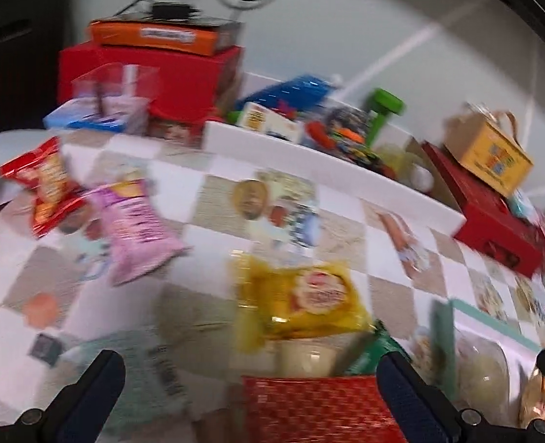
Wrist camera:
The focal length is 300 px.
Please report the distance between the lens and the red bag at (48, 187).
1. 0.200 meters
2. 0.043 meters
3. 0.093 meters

1

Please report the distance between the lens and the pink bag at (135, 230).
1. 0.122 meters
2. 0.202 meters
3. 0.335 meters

2

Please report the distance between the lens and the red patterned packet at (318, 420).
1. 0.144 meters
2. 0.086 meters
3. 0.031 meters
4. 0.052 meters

1

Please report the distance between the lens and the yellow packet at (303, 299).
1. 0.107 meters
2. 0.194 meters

2

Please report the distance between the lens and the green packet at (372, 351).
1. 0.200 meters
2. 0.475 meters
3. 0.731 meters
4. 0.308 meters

1

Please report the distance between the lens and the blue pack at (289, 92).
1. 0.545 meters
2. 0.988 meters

1

